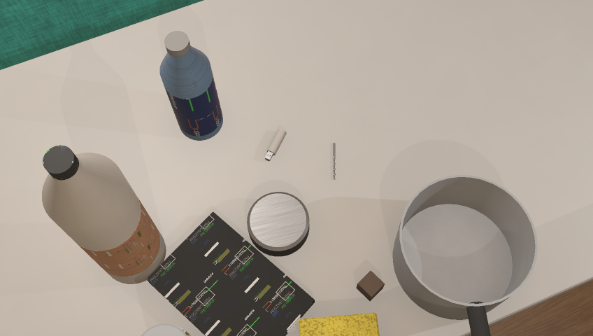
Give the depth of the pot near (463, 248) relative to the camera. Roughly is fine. 92 cm
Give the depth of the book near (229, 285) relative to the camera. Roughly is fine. 89 cm
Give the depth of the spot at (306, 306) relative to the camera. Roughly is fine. 88 cm
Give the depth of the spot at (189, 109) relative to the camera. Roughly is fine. 91 cm
